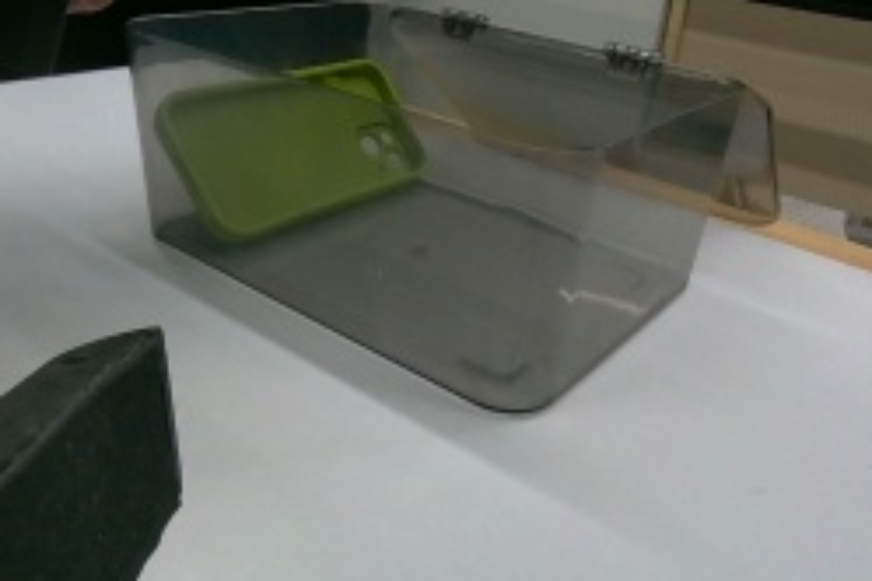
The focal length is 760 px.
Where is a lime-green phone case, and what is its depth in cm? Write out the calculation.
Position in the image: (292, 145)
Opposite edges: (268, 74), (314, 213)
Size in pixels = √((314 − 268)² + (213 − 74)²) = 146 px
Real size ≈ 5.3 cm
Distance = focal length × real size ÷ size in pixels = 760 × 5.3 ÷ 146 = 27.6 cm
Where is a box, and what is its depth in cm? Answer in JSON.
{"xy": [509, 309], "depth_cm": 25.2}
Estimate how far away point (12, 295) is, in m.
0.31
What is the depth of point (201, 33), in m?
0.36
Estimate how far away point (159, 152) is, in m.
0.34
